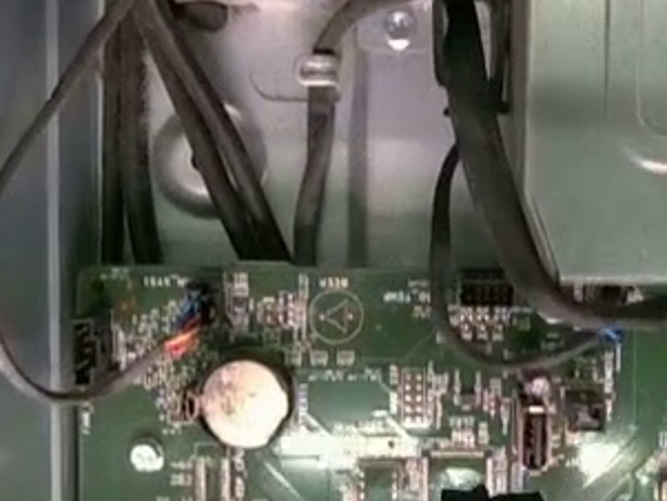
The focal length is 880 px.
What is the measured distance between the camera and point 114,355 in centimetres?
21.3

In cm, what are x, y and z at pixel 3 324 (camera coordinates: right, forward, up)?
(-6.5, 18.4, -1.4)

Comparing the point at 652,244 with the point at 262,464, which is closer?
the point at 652,244

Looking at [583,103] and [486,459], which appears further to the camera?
[486,459]

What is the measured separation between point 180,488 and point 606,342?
10.5cm

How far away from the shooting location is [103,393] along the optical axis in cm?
19.8

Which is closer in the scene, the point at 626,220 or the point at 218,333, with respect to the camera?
the point at 626,220

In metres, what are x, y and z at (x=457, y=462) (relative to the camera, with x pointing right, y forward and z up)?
(0.029, 0.207, -0.049)

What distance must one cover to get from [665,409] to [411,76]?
100mm

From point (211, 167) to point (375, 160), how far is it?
0.129 ft

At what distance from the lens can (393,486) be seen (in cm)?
20.9

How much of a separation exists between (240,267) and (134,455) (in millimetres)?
50

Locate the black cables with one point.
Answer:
[464,149]

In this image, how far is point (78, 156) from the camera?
0.215 metres

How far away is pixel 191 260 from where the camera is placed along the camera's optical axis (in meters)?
0.227

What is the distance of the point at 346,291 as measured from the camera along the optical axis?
20.5 centimetres

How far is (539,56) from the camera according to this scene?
116 millimetres

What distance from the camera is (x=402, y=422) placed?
207 millimetres
